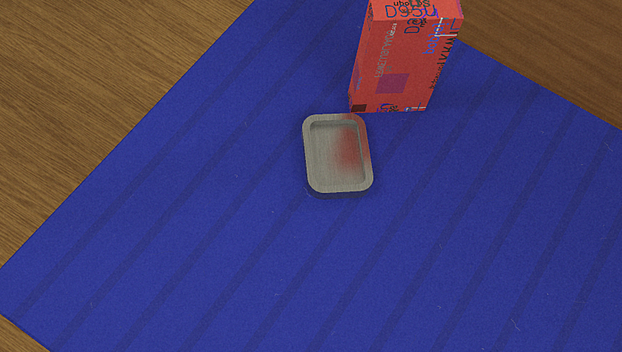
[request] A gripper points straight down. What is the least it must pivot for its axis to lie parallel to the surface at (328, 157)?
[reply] 90 degrees
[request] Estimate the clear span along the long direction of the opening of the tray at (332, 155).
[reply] 7 cm
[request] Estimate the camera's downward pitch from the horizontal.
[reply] 63 degrees
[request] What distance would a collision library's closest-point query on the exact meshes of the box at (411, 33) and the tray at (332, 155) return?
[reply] 1 cm
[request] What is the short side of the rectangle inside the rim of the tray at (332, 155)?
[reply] 5 cm
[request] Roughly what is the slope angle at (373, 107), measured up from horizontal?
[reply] 90 degrees
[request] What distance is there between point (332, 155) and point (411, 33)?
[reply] 14 cm
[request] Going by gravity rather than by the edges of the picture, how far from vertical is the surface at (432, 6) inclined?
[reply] 90 degrees
